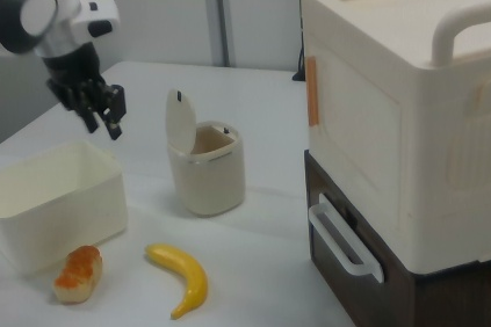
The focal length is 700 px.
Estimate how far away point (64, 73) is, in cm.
99.5
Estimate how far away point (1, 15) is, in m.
0.824
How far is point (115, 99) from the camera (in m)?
1.023
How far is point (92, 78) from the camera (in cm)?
101.4
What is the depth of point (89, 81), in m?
1.022
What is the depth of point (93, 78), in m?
1.015
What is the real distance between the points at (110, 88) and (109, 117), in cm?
5.8
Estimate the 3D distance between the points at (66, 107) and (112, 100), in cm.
11.9
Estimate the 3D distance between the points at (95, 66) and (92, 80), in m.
0.020
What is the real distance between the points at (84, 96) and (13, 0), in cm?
23.1
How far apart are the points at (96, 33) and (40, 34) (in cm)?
11.2
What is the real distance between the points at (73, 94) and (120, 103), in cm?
7.5
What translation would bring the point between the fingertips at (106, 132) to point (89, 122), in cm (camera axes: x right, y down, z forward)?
-2.5, -1.6, -0.3
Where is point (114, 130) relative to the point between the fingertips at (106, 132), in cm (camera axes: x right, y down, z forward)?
1.7, 0.1, -3.4
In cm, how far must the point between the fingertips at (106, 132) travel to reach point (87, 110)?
4.5
